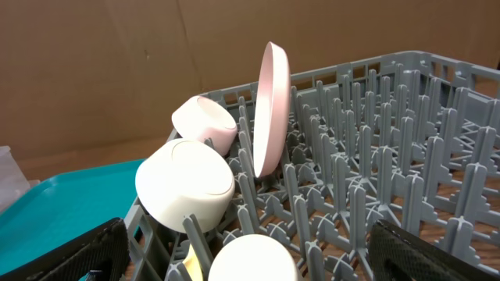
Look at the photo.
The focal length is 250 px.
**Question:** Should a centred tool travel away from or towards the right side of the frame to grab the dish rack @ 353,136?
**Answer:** towards

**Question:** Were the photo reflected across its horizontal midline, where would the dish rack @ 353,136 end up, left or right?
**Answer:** right

